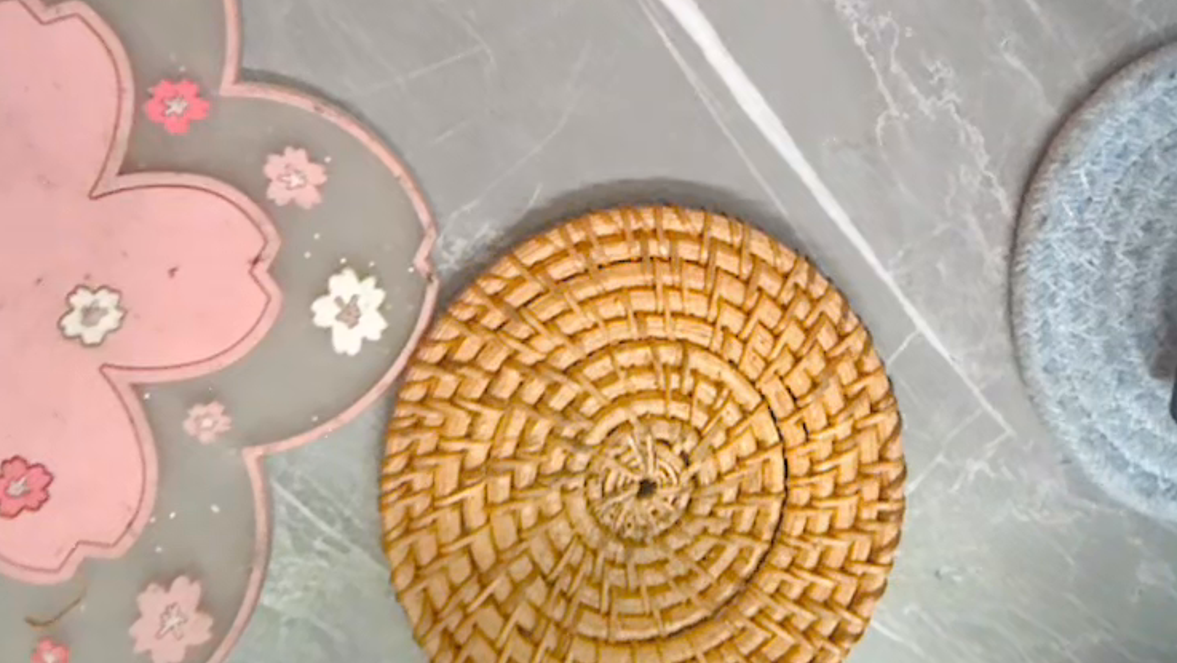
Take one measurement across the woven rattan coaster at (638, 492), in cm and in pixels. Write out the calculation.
True size ≈ 10.5 cm
Opposite edges: (386, 469), (901, 502)
Apparent size = √((901 − 386)² + (502 − 469)²) = 516 px
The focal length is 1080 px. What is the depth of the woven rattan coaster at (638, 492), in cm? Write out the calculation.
Depth = focal length × true size / apparent size = 1080 × 10.5 / 516 = 22.0 cm
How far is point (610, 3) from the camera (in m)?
0.221
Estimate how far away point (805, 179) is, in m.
0.232
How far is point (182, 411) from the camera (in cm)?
20.4
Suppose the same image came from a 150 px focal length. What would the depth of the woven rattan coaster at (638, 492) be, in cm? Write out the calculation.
Depth = focal length × true size / apparent size = 150 × 10.5 / 516 = 3.1 cm
